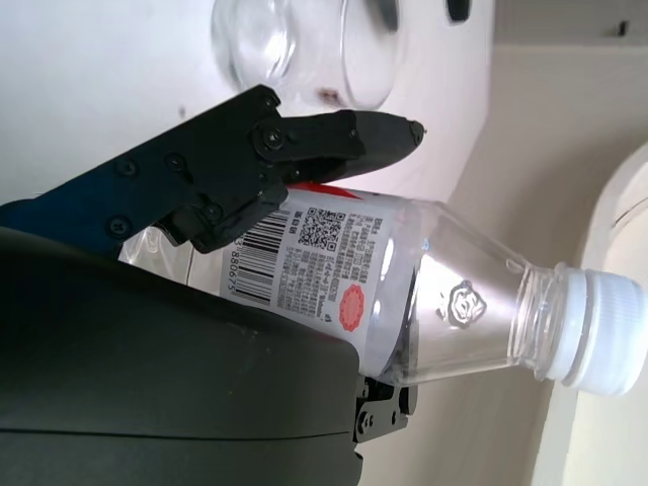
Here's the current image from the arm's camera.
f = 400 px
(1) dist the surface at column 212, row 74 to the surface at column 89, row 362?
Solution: Looks like 0.189 meters.
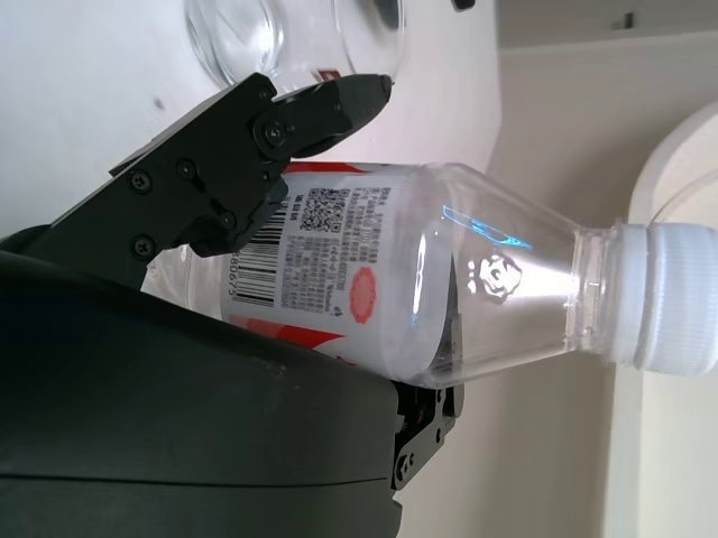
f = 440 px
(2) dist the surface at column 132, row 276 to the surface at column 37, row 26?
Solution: Looks like 0.129 meters.
